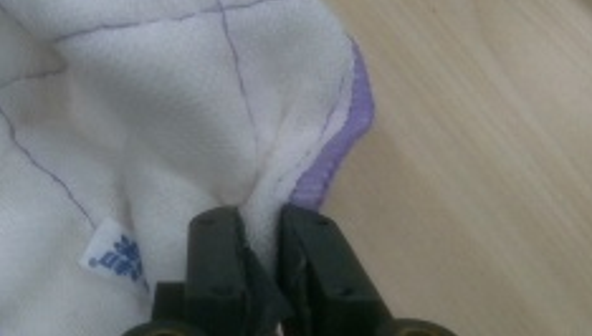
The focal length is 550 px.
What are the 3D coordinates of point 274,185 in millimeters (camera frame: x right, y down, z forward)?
(-5, 4, 109)

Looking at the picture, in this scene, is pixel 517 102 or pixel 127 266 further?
pixel 517 102

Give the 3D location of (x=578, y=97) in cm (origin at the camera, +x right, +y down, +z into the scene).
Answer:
(8.8, -2.2, 19.3)

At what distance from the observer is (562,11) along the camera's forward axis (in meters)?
0.21

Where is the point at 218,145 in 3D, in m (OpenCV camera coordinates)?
(-0.015, -0.004, 0.102)

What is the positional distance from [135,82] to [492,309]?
0.11 metres

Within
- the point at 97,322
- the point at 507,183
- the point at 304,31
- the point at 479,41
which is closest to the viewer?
the point at 97,322

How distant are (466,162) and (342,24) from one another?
5.7cm

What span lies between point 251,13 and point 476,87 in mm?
97

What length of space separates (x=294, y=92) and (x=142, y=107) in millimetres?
33

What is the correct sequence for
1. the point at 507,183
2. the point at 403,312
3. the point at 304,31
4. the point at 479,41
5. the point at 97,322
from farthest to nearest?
the point at 479,41, the point at 507,183, the point at 403,312, the point at 304,31, the point at 97,322

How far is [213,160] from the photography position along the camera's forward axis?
103 millimetres

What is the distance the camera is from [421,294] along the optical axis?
14.6cm

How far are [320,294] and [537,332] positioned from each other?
3.85 inches

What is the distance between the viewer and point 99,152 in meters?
0.12

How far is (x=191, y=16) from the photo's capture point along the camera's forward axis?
0.10m

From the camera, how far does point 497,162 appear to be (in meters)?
0.17

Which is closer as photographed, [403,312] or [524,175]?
[403,312]

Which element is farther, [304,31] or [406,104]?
[406,104]

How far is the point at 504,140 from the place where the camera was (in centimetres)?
17.7

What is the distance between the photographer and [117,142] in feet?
0.38

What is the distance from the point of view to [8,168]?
113 millimetres

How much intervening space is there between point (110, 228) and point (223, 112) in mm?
34
